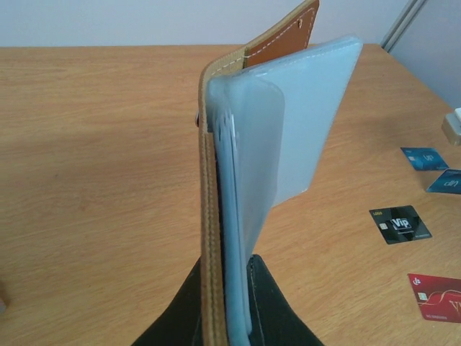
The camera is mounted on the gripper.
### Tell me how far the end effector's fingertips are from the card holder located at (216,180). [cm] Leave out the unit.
4.1

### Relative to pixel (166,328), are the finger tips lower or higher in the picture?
higher

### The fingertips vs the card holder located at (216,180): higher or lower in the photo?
lower

